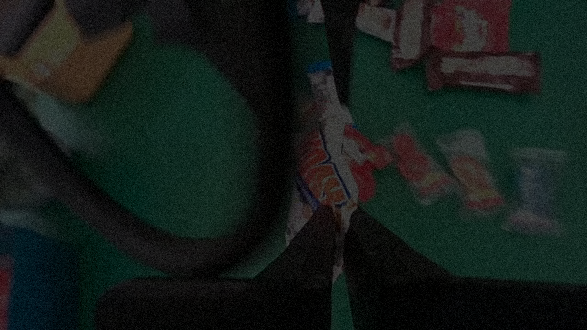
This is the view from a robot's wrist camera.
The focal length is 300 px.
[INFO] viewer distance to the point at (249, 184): 29.3 cm.
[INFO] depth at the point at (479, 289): 3.4 cm.
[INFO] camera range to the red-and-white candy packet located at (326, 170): 11.4 cm.
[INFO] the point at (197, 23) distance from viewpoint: 13.8 cm.
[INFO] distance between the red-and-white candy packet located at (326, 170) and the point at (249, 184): 18.9 cm.
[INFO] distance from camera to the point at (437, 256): 24.1 cm.
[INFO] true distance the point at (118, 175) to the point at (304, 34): 26.4 cm.
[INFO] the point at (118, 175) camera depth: 32.5 cm.
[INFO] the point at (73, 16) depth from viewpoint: 13.9 cm.
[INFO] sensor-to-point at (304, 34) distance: 34.7 cm.
